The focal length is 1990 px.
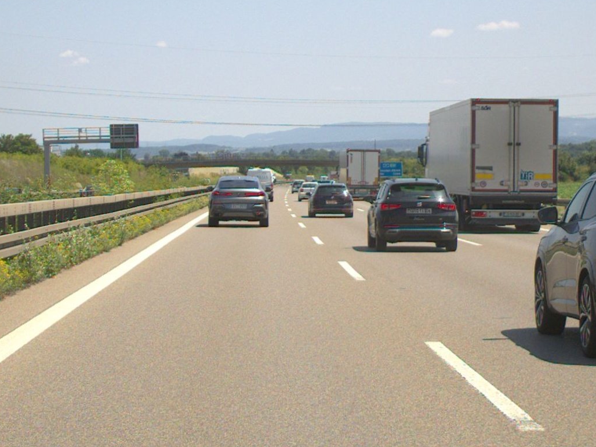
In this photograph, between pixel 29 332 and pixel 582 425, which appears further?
pixel 29 332

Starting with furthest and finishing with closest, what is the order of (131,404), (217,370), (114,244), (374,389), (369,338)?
(114,244)
(369,338)
(217,370)
(374,389)
(131,404)

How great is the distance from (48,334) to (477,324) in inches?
183

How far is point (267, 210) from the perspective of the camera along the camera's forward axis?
6321cm

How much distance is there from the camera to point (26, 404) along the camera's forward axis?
13.4 metres

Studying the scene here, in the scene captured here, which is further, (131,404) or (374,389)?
(374,389)

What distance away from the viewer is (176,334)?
19.4 m

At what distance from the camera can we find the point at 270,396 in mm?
13969

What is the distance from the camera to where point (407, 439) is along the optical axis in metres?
11.8

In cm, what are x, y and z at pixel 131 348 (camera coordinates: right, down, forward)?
(-149, 111, 1776)

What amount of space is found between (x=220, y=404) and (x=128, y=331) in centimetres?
609

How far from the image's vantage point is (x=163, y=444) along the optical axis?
11465mm

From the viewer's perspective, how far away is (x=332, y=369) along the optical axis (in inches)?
631

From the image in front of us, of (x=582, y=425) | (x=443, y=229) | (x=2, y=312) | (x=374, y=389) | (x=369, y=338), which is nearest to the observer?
(x=582, y=425)

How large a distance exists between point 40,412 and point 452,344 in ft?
20.7

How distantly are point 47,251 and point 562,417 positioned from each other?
1635cm

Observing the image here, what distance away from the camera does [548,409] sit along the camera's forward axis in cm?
1334

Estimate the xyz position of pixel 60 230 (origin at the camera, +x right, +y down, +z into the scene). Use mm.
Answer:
(-3852, 109, 32171)

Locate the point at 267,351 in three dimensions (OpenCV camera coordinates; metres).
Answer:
(-0.27, 1.13, 17.83)

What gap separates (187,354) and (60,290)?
9.40 metres

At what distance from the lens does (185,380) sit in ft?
49.4

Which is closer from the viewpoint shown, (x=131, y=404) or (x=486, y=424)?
(x=486, y=424)

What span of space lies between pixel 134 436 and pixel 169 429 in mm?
316
